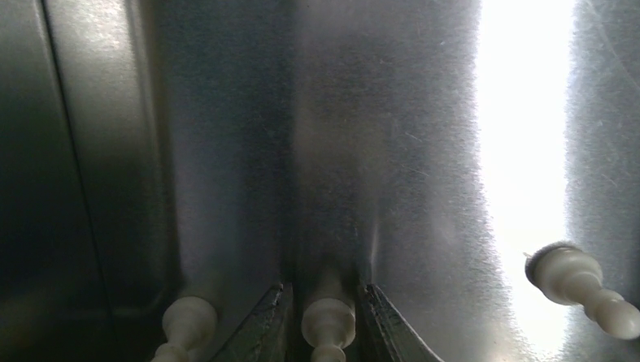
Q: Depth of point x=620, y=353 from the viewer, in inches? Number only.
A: 3.8
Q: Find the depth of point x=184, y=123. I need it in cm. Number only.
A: 7.8
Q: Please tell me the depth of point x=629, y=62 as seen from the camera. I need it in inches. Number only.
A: 2.9
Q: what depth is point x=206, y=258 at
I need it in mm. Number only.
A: 87
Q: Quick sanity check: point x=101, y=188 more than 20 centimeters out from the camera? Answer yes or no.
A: no
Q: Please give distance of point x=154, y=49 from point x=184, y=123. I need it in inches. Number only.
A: 0.6
